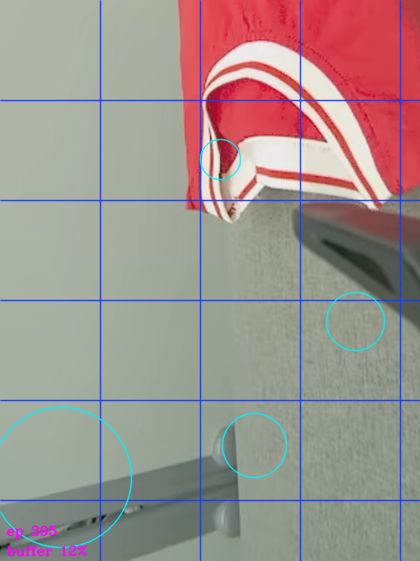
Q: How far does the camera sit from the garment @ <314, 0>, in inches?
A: 9.5
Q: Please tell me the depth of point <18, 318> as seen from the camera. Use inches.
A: 25.5
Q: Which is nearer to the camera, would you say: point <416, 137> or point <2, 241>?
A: point <416, 137>
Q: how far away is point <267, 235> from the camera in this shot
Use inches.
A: 14.8
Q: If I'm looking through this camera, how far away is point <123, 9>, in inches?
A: 26.7
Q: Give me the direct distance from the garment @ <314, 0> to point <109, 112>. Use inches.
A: 18.4
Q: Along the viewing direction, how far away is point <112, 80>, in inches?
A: 26.6
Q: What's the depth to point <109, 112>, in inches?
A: 26.6
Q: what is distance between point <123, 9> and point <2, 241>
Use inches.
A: 11.3
